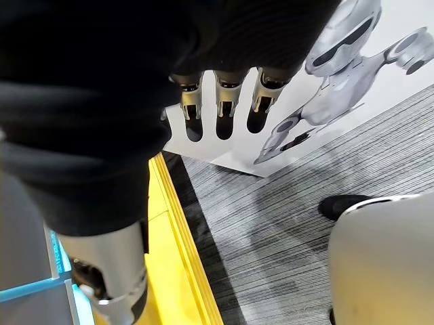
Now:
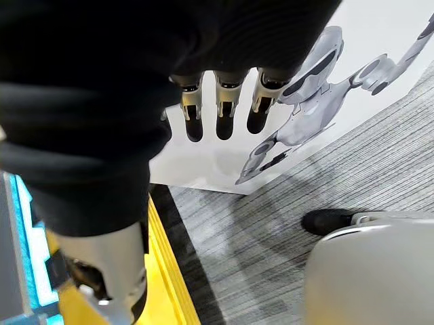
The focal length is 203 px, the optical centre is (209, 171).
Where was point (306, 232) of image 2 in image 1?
[322, 217]
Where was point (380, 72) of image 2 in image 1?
[417, 48]
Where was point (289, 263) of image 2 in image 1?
[303, 246]
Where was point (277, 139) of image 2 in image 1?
[302, 116]
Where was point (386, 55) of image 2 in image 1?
[425, 28]
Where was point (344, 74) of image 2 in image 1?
[379, 46]
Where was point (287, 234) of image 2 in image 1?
[303, 218]
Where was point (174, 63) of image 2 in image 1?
on the gripper
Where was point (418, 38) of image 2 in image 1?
out of view
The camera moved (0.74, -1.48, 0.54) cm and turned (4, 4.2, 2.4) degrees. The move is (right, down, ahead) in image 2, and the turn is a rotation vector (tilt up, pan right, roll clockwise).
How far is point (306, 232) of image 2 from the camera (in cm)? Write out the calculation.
In image 1: (322, 217)
Lens distortion: small
Corrected for the turn = (322, 217) rotated by (-4, -4.2, -2.4) degrees = (307, 226)
Parallax in y = 226 - 232 = -6 px, too small to triangulate
Estimated depth ≈ 52.5 cm
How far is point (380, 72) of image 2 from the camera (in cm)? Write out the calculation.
In image 1: (417, 48)
Lens distortion: too large to triangulate
Estimated depth ≈ 26.7 cm
